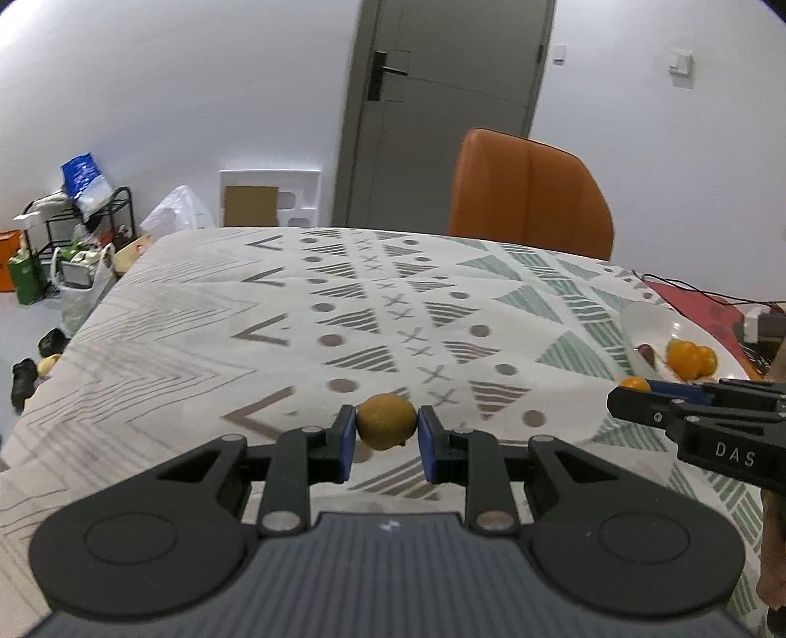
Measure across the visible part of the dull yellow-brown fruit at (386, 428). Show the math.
Physical size: about 2.3 cm
Endpoints: (386, 394), (386, 449)
Size in the image = 449 - 394 = 55 px
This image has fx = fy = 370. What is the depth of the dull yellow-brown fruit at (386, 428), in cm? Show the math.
Distance = focal length * physical size / size in the image = 370 * 2.3 / 55 = 15.5 cm
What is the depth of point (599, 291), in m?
0.435
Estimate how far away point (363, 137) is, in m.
1.452
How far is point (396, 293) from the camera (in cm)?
33.4
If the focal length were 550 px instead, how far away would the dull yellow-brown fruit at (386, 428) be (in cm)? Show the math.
Distance = focal length * physical size / size in the image = 550 * 2.3 / 55 = 23.0 cm
